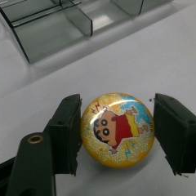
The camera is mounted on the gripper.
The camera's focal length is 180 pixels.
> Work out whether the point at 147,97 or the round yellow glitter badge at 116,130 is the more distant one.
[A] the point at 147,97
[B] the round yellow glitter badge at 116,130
A
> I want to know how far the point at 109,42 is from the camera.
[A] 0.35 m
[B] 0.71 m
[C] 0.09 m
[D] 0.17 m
D
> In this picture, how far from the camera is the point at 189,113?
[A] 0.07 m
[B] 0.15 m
A
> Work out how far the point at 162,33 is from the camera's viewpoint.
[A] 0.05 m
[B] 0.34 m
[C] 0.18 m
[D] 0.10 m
C
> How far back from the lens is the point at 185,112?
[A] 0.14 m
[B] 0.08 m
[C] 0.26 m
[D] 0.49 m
B
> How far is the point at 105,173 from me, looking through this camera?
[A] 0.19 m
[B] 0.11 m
B
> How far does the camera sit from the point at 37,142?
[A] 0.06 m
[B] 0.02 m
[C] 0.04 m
A
